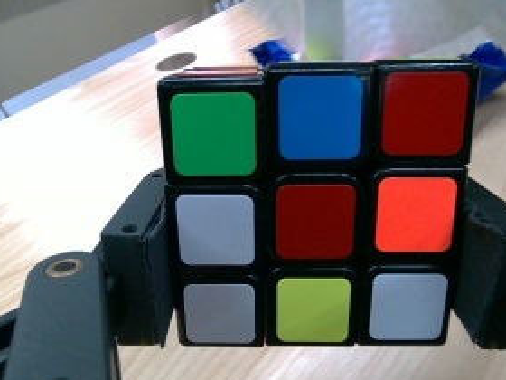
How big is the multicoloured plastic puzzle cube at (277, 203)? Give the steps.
True span ≈ 6.2 cm
Opposite edges: (167, 206), (462, 200)
Apparent span = √((462 − 167)² + (206 − 200)²) = 295 px
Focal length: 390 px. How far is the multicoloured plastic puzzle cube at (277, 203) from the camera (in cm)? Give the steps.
Depth = focal length × true span / apparent span = 390 × 6.2 / 295 = 8.2 cm
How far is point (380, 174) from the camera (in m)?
0.08
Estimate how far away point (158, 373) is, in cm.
17.3
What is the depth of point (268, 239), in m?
0.08
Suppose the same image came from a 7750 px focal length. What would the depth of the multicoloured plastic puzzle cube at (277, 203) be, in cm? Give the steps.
Depth = focal length × true span / apparent span = 7750 × 6.2 / 295 = 162.9 cm
